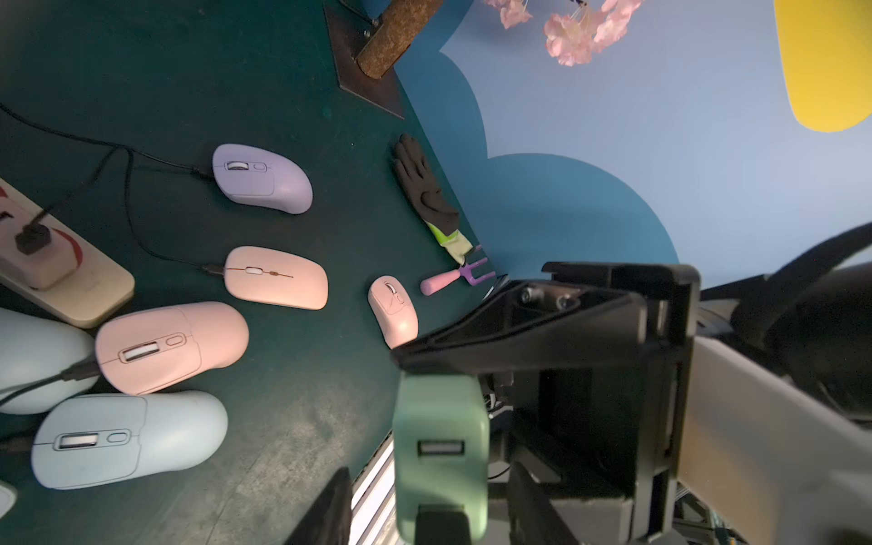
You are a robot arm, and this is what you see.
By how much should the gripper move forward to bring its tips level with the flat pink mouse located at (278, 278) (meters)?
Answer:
0.236 m
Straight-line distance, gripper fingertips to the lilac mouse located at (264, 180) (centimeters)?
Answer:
34.0 cm
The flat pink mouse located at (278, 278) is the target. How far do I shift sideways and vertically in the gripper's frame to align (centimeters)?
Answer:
left: 16.2 cm, down: 4.5 cm
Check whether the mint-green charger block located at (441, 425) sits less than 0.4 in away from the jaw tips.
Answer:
no
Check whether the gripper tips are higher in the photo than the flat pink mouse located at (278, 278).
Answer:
no
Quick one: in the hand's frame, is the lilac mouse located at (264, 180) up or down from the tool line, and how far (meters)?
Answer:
up: 0.043 m
